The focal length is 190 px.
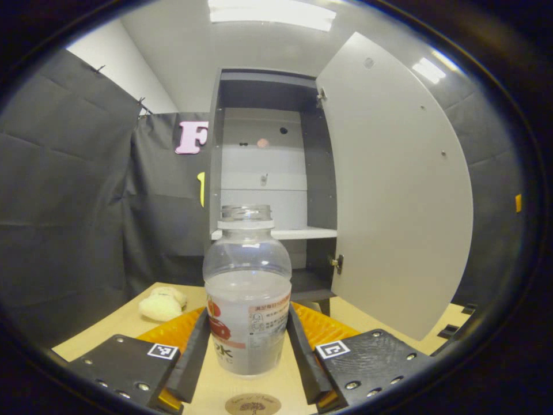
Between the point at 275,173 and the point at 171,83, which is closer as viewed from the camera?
the point at 275,173

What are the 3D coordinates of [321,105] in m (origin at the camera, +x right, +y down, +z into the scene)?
(0.176, -0.399, 0.541)

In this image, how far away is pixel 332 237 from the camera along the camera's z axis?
1.691 ft

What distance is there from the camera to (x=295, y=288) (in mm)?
498

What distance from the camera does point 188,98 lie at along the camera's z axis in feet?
7.360

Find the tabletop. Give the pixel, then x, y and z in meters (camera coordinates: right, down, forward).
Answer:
[115,322], at (-0.455, 0.404, 0.281)

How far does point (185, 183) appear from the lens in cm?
104.3

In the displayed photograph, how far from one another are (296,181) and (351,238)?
409mm

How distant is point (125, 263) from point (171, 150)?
0.908 meters

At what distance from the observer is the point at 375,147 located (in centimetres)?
33.7

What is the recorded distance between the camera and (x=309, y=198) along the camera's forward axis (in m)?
0.739

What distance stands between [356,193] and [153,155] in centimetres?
120.4

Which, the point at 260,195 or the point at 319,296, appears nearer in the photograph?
the point at 319,296

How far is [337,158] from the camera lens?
1.636 ft

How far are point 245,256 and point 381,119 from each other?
0.396m

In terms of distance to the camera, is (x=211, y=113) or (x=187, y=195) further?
(x=187, y=195)

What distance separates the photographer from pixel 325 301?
19.60 inches

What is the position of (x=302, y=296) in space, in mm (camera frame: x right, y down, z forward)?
(79, 268, 442)

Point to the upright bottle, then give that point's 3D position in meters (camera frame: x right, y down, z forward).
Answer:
[246,289], at (-0.015, 0.054, 0.096)
